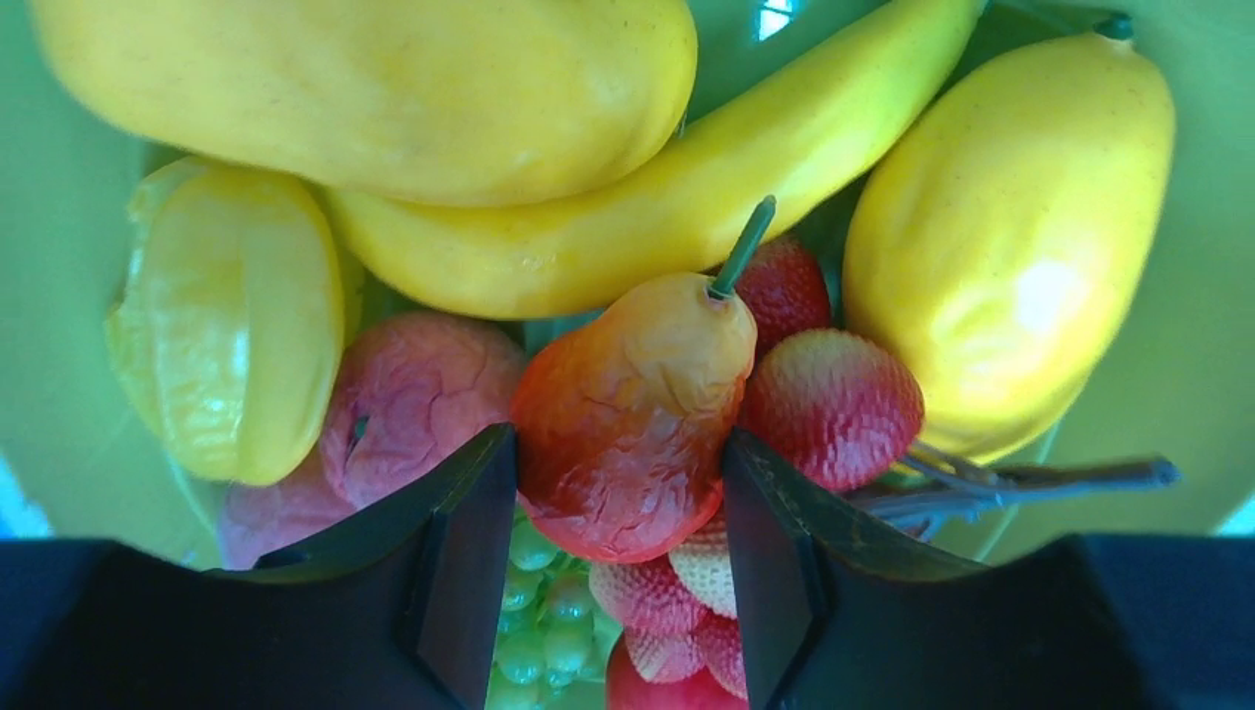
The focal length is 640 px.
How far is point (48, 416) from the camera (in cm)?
15.0
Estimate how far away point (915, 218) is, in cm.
13.4
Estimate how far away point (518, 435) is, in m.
0.14
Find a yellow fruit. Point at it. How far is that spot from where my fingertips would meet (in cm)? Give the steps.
Where the fingertips would meet: at (613, 435), depth: about 14.9 cm
Yellow fruit: at (1013, 198), depth: about 12.2 cm
Forward = object depth - fingertip depth = 12.2 - 14.9 = -2.7 cm
Right of the fingertips: about 7.8 cm
Down from the fingertips: about -4.9 cm
Straight-line distance = sqrt(forward^2 + right^2 + down^2) = sqrt((-2.7)^2 + 7.8^2 + (-4.9)^2) = 9.6 cm
